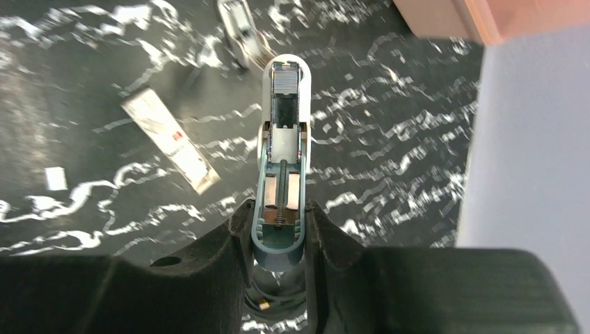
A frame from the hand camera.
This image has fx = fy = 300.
[request] Point <172, 248> is how far from the camera (millimeters)?
[reply] The camera sees point <172, 248> at a depth of 329 millimeters.
[request] Work out how far point <369, 46> is from the camera's viewpoint. Use millimeters.
[reply] From the viewpoint of this photo, point <369, 46> is 381 millimeters away.
[request] Answer this for the image: point <83, 197> closer to the camera than point <325, 118>? Answer yes or no.
[reply] Yes
[request] How much further away from here is point <328, 233> than point <504, 257> (millimeters)?
[reply] Seen from the camera, point <328, 233> lies further off than point <504, 257> by about 63 millimeters.
[request] Say the depth of point <68, 21>. Use millimeters.
[reply] From where the picture was taken, point <68, 21> is about 233 millimeters away.
